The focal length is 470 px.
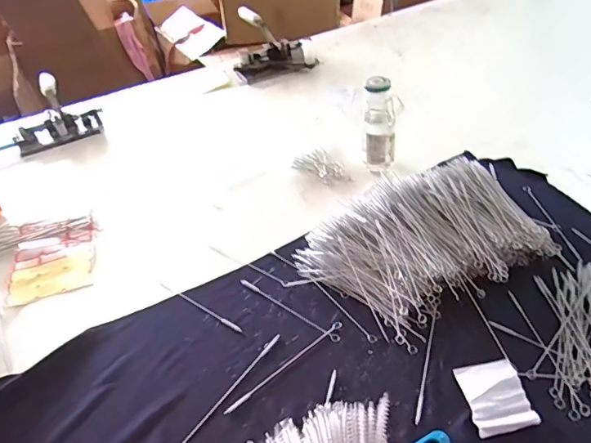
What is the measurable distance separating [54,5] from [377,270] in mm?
1795

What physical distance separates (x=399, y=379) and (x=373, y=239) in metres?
0.196

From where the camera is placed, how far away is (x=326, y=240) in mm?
664

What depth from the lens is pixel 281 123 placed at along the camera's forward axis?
0.972m

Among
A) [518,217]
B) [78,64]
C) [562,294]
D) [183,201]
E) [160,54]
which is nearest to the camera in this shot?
[562,294]

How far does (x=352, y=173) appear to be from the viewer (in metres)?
0.817

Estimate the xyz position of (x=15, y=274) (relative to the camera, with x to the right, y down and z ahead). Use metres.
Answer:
(-0.404, 0.076, 0.718)

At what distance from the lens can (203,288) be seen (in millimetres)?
665

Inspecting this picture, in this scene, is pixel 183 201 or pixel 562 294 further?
pixel 183 201

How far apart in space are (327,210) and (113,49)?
64.95 inches

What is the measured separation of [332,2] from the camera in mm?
1933

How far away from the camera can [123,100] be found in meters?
1.069

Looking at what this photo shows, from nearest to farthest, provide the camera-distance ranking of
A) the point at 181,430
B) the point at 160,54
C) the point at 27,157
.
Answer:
the point at 181,430 → the point at 27,157 → the point at 160,54

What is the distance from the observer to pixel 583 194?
2.287 ft

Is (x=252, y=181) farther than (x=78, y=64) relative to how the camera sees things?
No

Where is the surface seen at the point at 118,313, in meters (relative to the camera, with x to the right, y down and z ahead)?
(-0.235, 0.123, 0.652)

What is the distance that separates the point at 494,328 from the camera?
0.555m

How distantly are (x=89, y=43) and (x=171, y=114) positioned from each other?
3.739 feet

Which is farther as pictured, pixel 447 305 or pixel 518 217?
pixel 518 217

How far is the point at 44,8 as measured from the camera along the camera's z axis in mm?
1820

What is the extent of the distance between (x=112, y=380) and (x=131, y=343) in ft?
0.170

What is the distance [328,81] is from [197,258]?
0.593 m

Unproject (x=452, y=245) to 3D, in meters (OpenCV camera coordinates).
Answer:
(0.209, 0.032, 0.613)
